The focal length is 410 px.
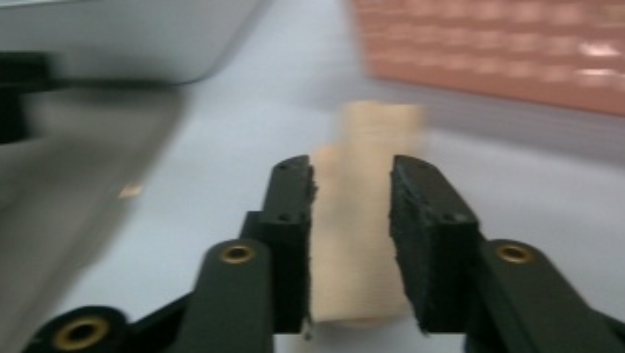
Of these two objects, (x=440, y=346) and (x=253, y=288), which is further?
(x=440, y=346)

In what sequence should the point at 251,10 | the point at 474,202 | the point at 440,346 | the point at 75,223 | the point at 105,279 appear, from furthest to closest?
the point at 251,10
the point at 75,223
the point at 105,279
the point at 474,202
the point at 440,346

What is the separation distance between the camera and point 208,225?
0.214 metres

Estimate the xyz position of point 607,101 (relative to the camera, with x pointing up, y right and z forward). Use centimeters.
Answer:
(3.4, 13.2, 17.8)

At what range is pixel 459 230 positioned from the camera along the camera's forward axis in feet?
0.242

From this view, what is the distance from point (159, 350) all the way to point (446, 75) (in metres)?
0.194

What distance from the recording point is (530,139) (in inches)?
7.49

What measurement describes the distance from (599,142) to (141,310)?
22.4 cm

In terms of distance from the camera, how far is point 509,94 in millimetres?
203

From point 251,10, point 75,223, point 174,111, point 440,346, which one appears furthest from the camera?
point 251,10

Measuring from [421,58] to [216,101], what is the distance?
5.52 inches

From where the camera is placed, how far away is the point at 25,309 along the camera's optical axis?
0.210 meters

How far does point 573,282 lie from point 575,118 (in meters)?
0.084

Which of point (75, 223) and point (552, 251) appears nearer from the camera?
point (552, 251)

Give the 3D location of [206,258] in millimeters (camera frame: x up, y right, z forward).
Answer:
(-14, -18, 70)

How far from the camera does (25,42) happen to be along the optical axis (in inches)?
12.36

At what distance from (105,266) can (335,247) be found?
0.130m

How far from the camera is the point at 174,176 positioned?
9.58 inches

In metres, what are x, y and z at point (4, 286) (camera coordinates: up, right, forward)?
(-0.060, -0.167, 0.223)

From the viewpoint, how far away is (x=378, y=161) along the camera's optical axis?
0.182 m

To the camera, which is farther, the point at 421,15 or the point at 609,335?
the point at 421,15

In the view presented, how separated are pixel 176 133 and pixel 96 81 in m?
0.119

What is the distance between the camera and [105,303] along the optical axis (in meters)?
0.202
